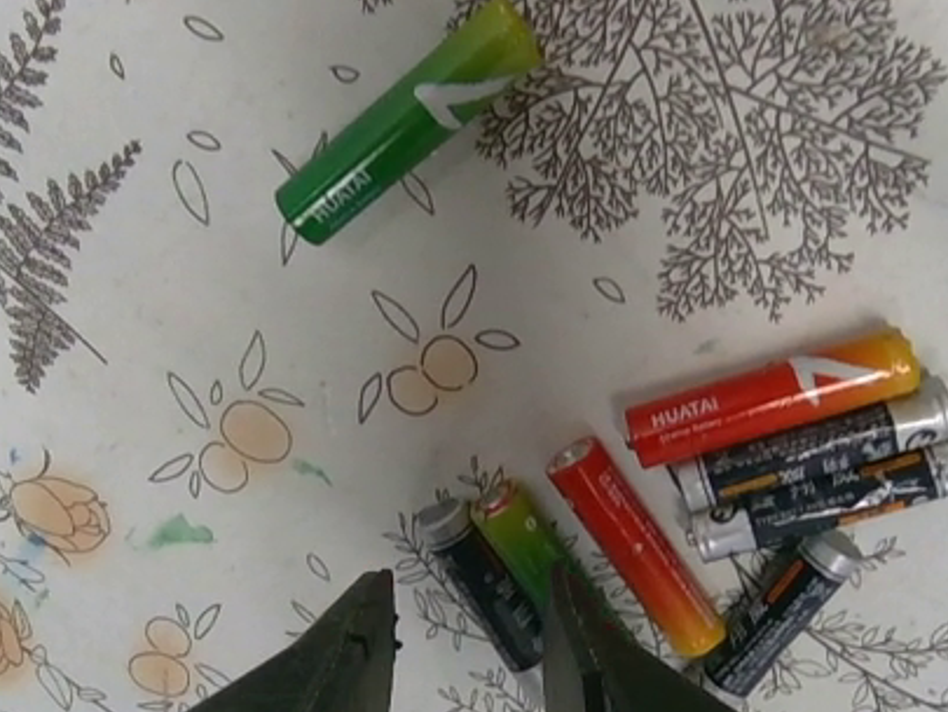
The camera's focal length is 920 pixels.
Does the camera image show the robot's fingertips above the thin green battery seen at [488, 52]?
no
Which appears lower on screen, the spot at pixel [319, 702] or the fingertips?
the spot at pixel [319, 702]
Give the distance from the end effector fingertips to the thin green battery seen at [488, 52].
approx. 80 millimetres
